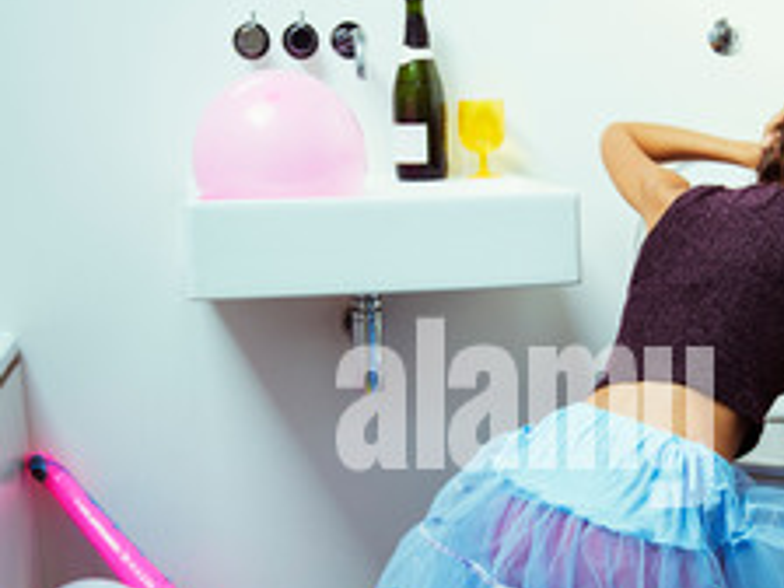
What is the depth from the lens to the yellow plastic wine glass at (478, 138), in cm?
254.1
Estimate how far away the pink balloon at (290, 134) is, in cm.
228.3
